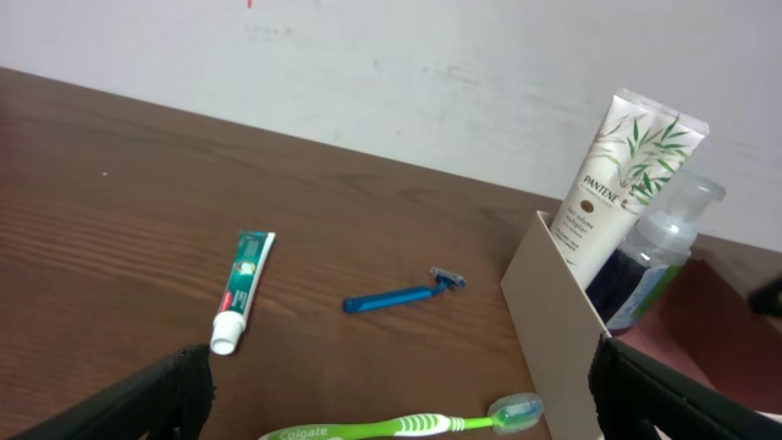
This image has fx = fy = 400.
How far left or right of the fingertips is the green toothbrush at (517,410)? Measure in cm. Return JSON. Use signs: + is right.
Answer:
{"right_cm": 8.4}
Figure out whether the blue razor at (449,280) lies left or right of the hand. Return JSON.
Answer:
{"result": "right"}
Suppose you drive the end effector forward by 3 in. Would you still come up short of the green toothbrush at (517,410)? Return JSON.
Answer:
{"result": true}
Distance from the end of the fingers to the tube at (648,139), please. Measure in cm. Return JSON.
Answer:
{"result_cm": 27.2}
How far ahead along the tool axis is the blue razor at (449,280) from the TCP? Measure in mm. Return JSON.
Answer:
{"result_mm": 254}
